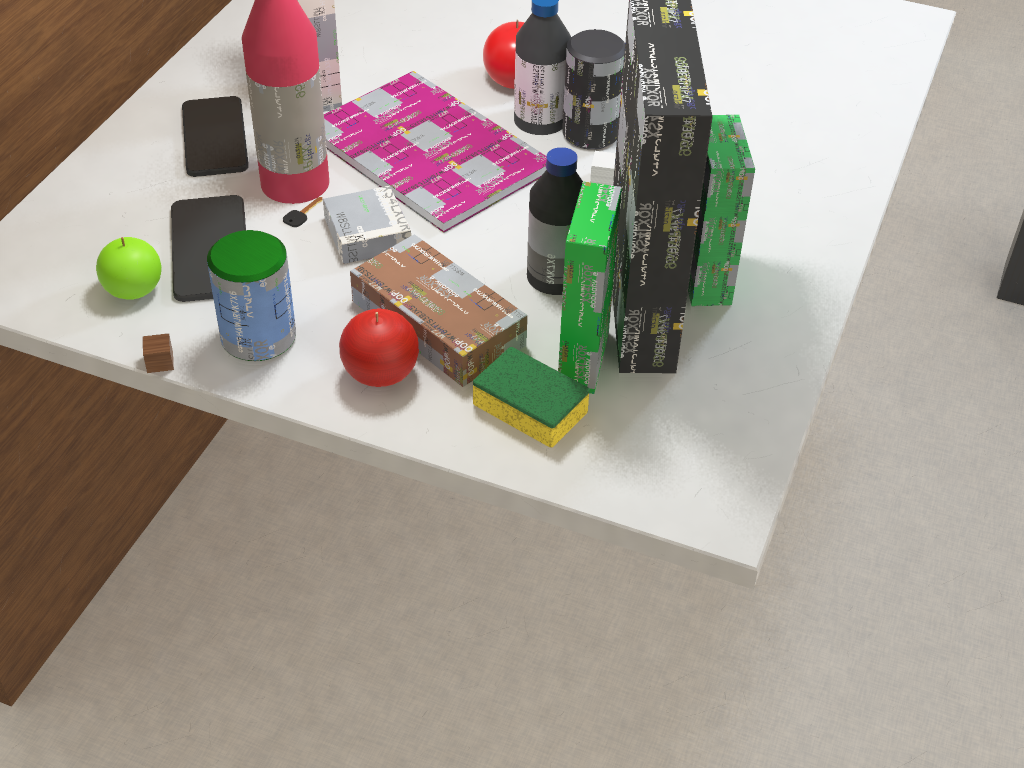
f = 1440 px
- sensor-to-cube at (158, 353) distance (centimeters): 137
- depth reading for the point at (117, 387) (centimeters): 207
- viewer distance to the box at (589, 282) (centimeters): 128
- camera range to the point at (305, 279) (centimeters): 149
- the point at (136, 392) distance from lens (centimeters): 212
